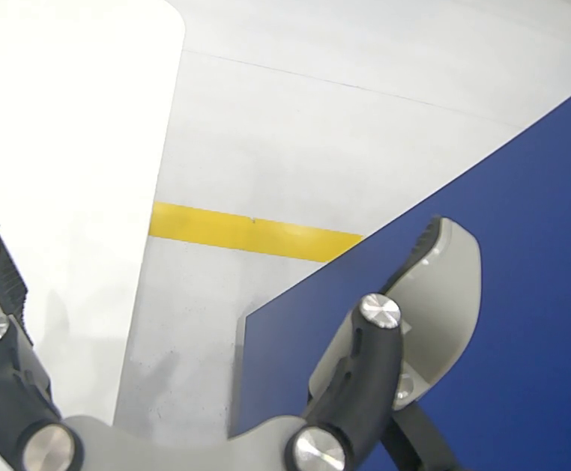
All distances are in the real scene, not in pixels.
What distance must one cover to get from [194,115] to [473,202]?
3.143 ft

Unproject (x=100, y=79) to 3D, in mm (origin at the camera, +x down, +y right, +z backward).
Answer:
(-125, -147, -254)

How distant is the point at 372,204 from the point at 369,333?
45.31 inches

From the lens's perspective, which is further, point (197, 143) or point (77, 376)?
point (197, 143)

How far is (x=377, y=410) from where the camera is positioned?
75 millimetres

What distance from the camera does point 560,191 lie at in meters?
0.229

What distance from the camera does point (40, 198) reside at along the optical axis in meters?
0.200

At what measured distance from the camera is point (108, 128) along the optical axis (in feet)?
0.786

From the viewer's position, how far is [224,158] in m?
1.055

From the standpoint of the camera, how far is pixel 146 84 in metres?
0.270

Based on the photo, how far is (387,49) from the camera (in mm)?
1583

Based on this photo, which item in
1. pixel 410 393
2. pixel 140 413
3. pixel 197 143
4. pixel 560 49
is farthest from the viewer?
pixel 560 49

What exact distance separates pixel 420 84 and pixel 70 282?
1653 mm

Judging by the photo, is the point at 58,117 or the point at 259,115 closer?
the point at 58,117

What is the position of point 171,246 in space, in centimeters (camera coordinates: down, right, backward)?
(2.8, -30.2, -91.1)

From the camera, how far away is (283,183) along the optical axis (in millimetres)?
1103

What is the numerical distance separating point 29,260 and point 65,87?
143mm

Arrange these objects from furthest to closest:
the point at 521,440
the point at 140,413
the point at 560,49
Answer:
the point at 560,49 > the point at 140,413 > the point at 521,440

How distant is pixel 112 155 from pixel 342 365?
8.56 inches

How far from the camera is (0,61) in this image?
225 millimetres

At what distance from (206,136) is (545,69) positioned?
188.9 centimetres

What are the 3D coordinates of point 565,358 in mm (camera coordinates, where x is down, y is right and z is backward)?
(60, 136, -206)

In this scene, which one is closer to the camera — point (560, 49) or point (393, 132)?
point (393, 132)
